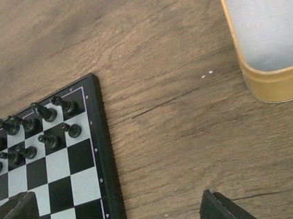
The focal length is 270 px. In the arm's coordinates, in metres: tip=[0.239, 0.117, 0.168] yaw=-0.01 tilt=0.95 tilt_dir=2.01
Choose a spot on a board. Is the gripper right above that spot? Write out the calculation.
Board: pixel (71, 180)
Spot straight below the gripper: (219, 215)
Offset right in the picture ≈ -0.140 m
Offset up in the picture ≈ 0.037 m
Picture right, in the arm's axes = (cos(yaw), sin(yaw)) = (cos(-0.01), sin(-0.01)) = (1.000, -0.010)
Picture up, in the arm's axes = (-sin(yaw), cos(yaw)) = (0.010, 1.000)
Move = offset right * picture right + offset up * picture up = -0.140 * (1.000, -0.010) + 0.037 * (0.010, 1.000) = (-0.140, 0.038) m
New position = tip + move = (0.239, 0.117) + (-0.140, 0.038) = (0.099, 0.155) m
Distance to move = sqrt((-0.140)^2 + 0.038^2) = 0.145 m
Lined up (within 0.02 m)? 0.145 >= 0.02, so no
